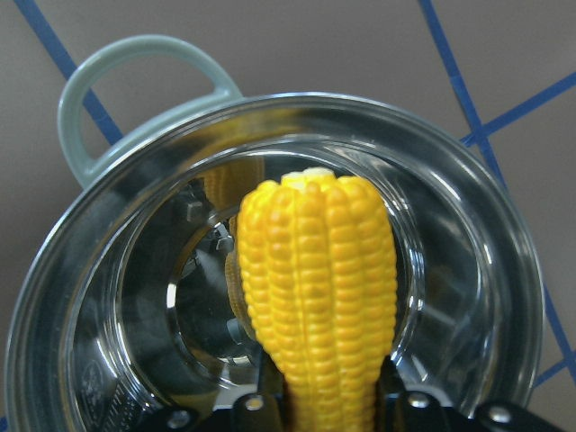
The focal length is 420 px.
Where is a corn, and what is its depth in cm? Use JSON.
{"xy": [317, 252], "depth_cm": 11.5}
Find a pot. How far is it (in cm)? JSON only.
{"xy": [127, 330], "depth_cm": 24.6}
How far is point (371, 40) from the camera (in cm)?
30.3
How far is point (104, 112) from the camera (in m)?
0.270
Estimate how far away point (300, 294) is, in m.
0.118
